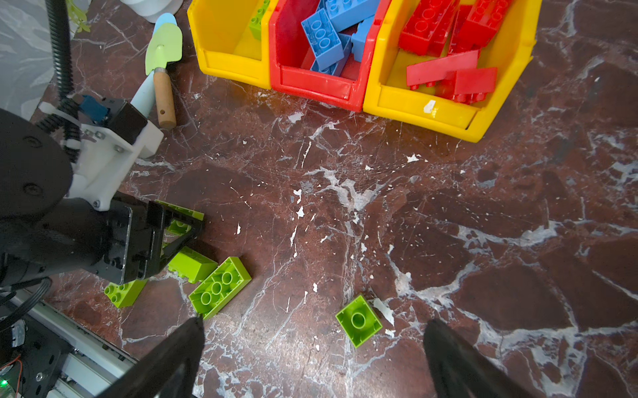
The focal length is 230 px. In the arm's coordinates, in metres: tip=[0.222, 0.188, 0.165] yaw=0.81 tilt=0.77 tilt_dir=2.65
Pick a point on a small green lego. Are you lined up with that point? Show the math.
Small green lego: pixel (357, 318)
Where the gripper would land if it went straight down: (343, 290)
Offset right in the image ≈ 0.014 m
Offset up in the image ≈ -0.022 m
Image right, in the arm's axes = (cos(yaw), sin(yaw)) = (cos(0.81), sin(0.81)) = (0.689, 0.724)
Image up, in the arm's axes = (-sin(yaw), cos(yaw)) = (-0.724, 0.689)
Move = offset right · image right + offset up · image up = 0.014 · (0.689, 0.724) + (-0.022) · (-0.724, 0.689) = (0.026, -0.005) m
Target = tip + move = (0.222, 0.188) + (0.026, -0.005) = (0.248, 0.183) m
Length of the move = √(0.026² + (-0.005)²) = 0.026 m
Lined up (within 0.02 m)? 0.026 ≥ 0.02, so no
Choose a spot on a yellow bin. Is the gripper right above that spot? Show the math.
Yellow bin: pixel (462, 120)
Where the gripper would land if it went straight down: (343, 290)
Offset right in the image ≈ 0.123 m
Offset up in the image ≈ 0.150 m
Image right, in the arm's axes = (cos(yaw), sin(yaw)) = (cos(0.81), sin(0.81)) = (0.689, 0.724)
Image up, in the arm's axes = (-sin(yaw), cos(yaw)) = (-0.724, 0.689)
Move = offset right · image right + offset up · image up = 0.123 · (0.689, 0.724) + 0.150 · (-0.724, 0.689) = (-0.024, 0.192) m
Target = tip + move = (0.222, 0.188) + (-0.024, 0.192) = (0.198, 0.380) m
Length of the move = √((-0.024)² + 0.192²) = 0.193 m
Lined up (within 0.02 m)? 0.193 ≥ 0.02, so no
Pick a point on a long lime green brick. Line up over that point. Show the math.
Long lime green brick: pixel (229, 278)
Where the gripper would land if it went straight down: (343, 290)
Offset right in the image ≈ -0.130 m
Offset up in the image ≈ 0.012 m
Image right, in the arm's axes = (cos(yaw), sin(yaw)) = (cos(0.81), sin(0.81)) = (0.689, 0.724)
Image up, in the arm's axes = (-sin(yaw), cos(yaw)) = (-0.724, 0.689)
Move = offset right · image right + offset up · image up = -0.130 · (0.689, 0.724) + 0.012 · (-0.724, 0.689) = (-0.098, -0.086) m
Target = tip + move = (0.222, 0.188) + (-0.098, -0.086) = (0.124, 0.102) m
Length of the move = √((-0.098)² + (-0.086)²) = 0.130 m
Lined up already (within 0.02 m)? 0.130 ≥ 0.02, so no
